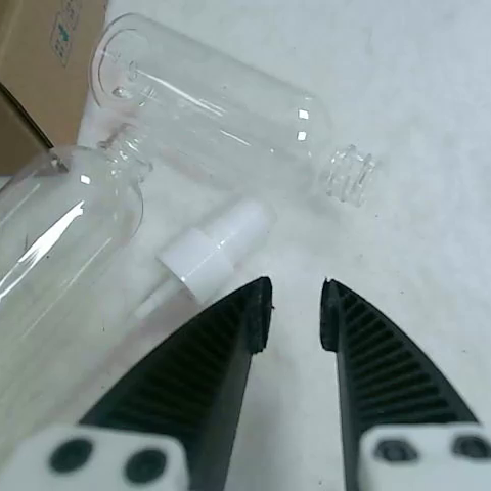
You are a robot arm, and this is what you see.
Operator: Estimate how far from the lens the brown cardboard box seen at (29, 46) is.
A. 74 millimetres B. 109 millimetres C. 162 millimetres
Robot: C
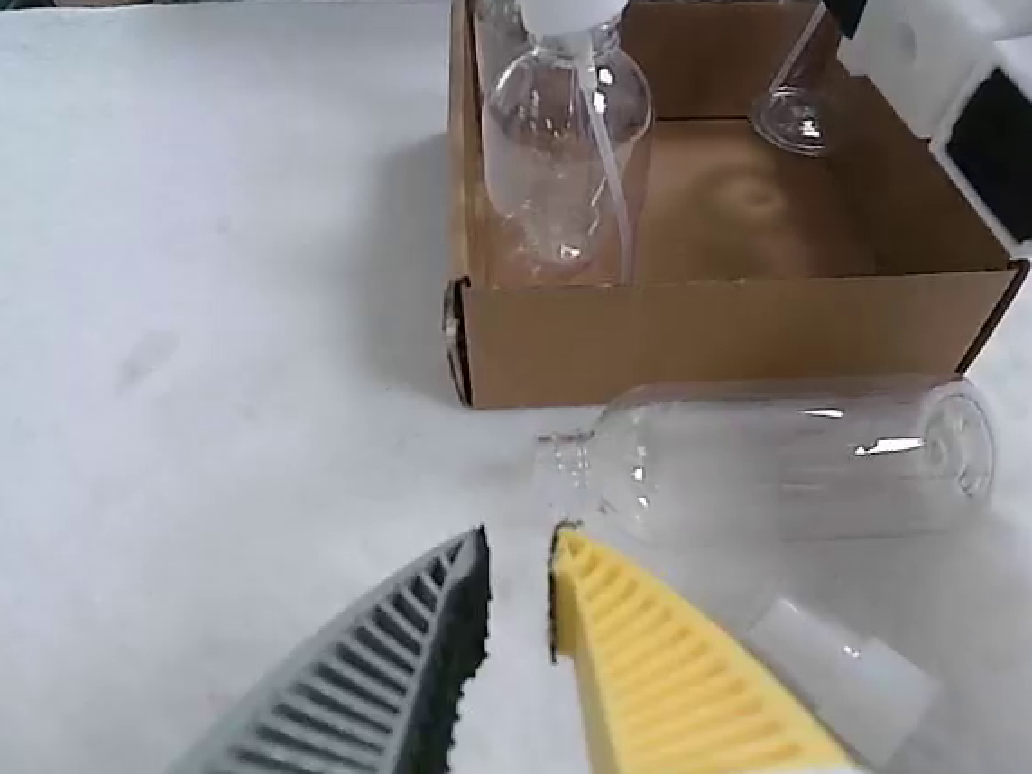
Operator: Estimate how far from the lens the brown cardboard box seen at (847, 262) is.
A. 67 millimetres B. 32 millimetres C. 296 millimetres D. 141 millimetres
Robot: C
